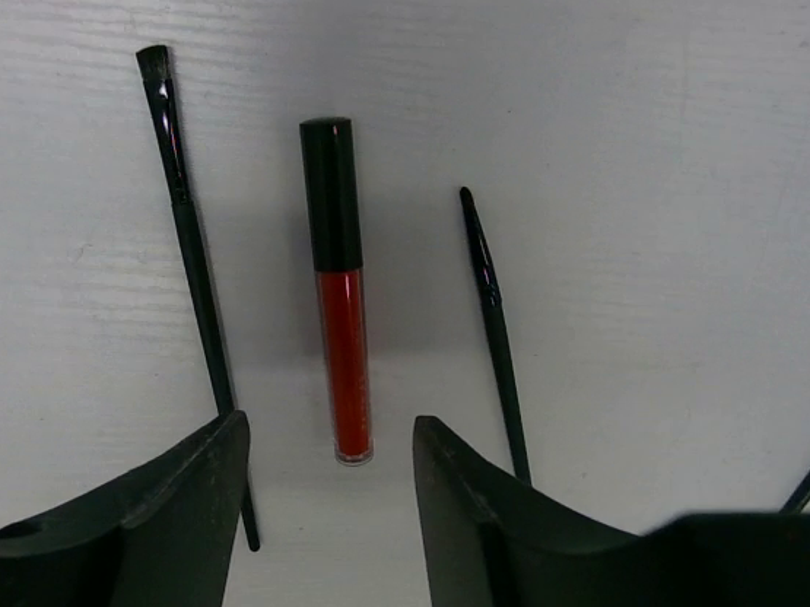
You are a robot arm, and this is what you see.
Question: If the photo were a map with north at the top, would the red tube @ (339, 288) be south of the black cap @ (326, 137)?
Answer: yes

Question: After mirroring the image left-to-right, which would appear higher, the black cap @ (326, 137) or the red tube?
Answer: the black cap

